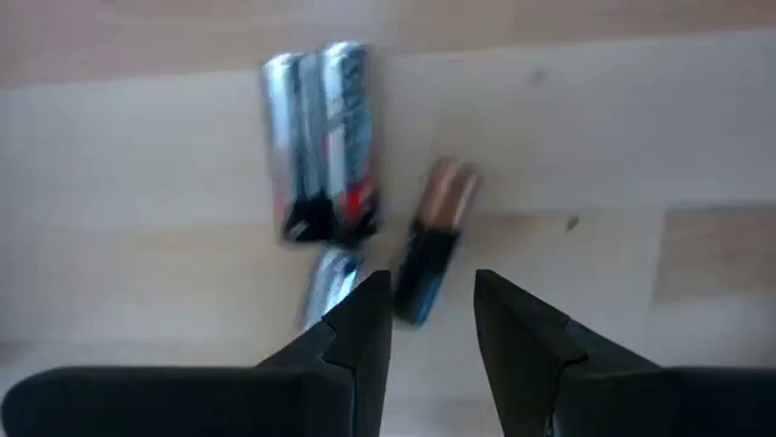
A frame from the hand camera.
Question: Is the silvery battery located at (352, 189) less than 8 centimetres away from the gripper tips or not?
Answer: Yes

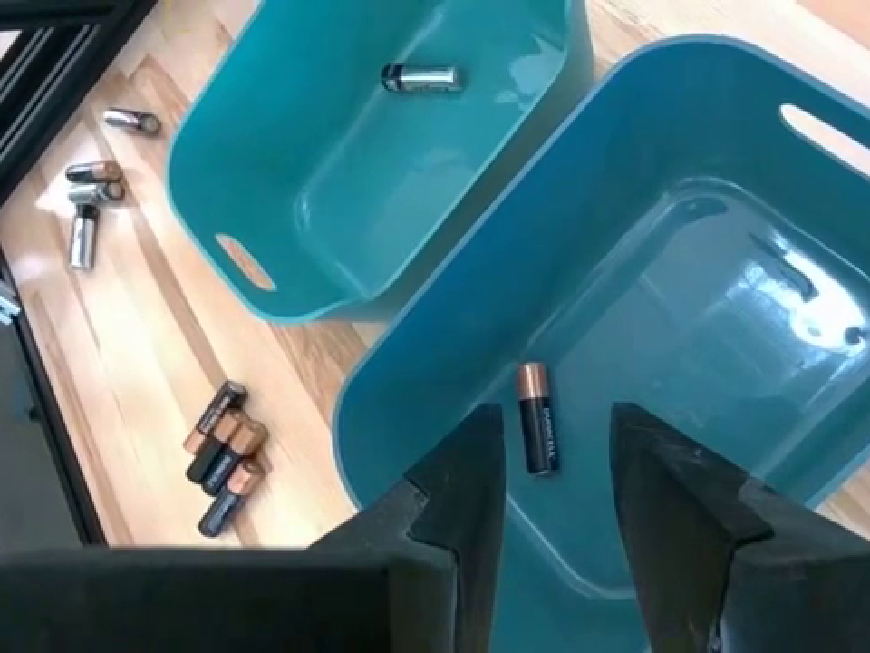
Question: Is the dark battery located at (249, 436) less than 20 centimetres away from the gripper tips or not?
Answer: No

